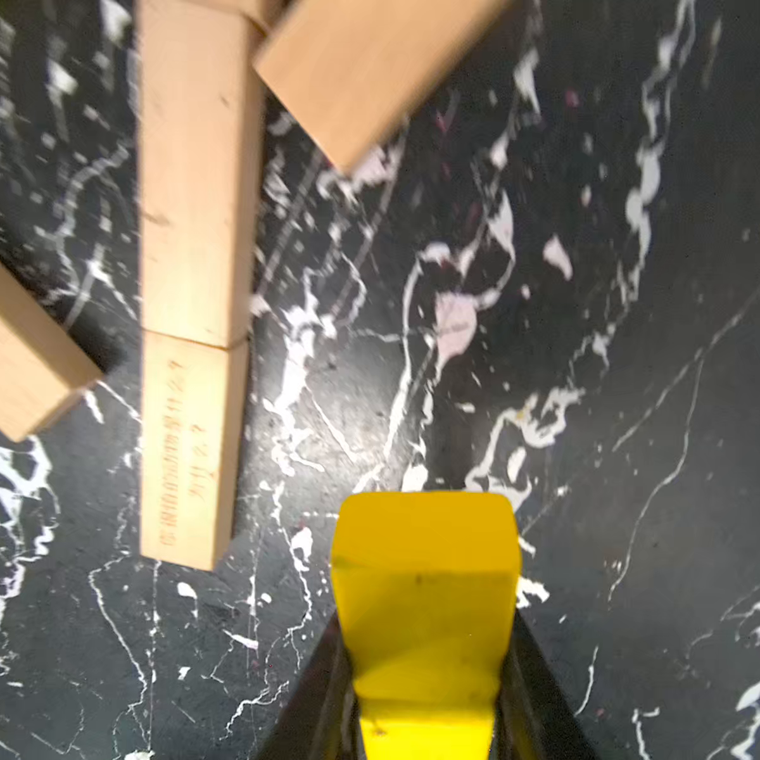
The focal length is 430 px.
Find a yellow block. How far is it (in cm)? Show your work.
Pixel: (427, 563)
Opposite edges: (341, 626), (511, 626)
Size in the image = 511 - 341 = 170 px
Physical size ≈ 2.9 cm
Depth = focal length × physical size / size in the image = 430 × 2.9 / 170 = 7.3 cm
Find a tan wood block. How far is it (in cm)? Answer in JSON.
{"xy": [195, 378], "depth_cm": 12.5}
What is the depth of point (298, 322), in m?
0.133
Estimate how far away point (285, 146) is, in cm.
11.9
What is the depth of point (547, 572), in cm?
15.9
